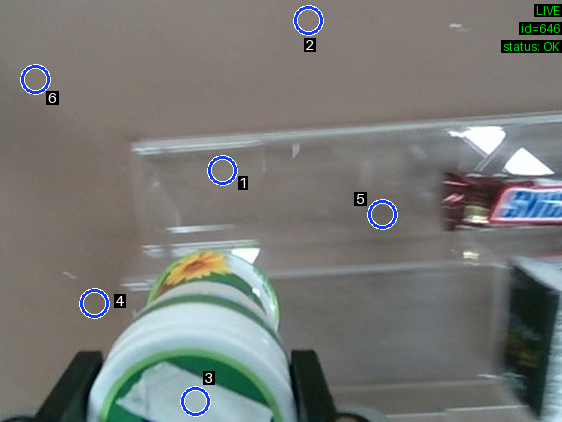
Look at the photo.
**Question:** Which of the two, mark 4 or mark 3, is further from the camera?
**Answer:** It's mark 4.

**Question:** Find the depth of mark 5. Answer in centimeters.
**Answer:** I'd say 41.9 cm.

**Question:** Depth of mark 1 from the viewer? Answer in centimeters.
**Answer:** Its depth is about 40.7 cm.

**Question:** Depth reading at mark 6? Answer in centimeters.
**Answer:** Somewhere near 38.6 cm.

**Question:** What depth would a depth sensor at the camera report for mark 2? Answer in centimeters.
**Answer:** Estimated at 38.9 cm.

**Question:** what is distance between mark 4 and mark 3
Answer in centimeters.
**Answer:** Roughly 31.8 cm in a straight line.

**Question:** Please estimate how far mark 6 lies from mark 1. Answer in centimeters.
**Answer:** Somewhere around 15.6 cm.

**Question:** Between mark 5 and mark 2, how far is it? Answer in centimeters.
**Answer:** I get 15.4 cm.

